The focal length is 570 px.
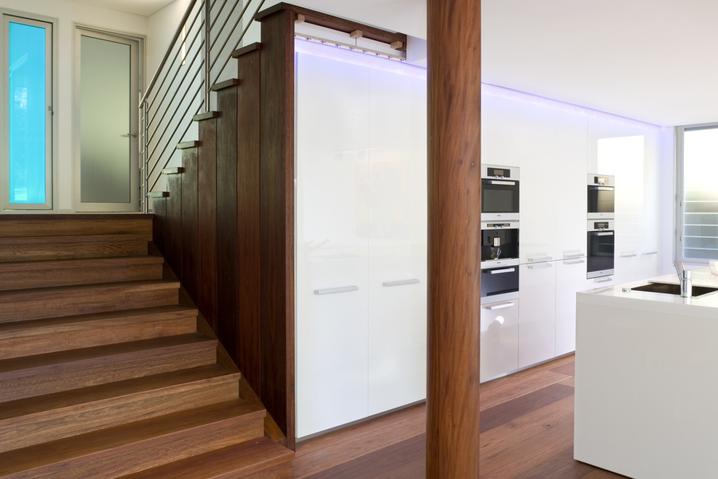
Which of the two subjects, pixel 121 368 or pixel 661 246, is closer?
pixel 121 368

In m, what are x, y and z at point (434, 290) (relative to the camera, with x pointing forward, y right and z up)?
(2.25, 0.30, -0.20)

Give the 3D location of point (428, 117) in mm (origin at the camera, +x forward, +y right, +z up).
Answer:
(2278, 280, 493)

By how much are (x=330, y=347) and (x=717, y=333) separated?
6.35ft

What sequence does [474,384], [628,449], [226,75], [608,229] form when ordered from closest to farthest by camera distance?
1. [474,384]
2. [628,449]
3. [226,75]
4. [608,229]

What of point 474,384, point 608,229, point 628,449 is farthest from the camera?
point 608,229

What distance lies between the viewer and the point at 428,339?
7.61 feet

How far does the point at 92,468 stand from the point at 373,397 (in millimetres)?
1572

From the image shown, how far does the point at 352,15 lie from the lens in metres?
2.69

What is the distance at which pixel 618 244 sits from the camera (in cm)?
557

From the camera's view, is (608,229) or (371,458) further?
(608,229)

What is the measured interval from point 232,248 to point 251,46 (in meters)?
1.17

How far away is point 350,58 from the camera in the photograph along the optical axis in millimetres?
3249

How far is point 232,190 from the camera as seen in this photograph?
3.41 m

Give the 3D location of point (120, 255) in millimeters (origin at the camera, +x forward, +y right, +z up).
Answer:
(4102, -1689, -110)

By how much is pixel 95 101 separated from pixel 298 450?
15.8ft

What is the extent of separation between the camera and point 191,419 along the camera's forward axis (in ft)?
9.52

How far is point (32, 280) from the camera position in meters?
3.56

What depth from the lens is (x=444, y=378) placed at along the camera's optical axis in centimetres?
225

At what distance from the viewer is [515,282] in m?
4.44

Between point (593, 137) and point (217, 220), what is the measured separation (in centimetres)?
352

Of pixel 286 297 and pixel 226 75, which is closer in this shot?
pixel 286 297

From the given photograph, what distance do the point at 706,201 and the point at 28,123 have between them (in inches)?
279
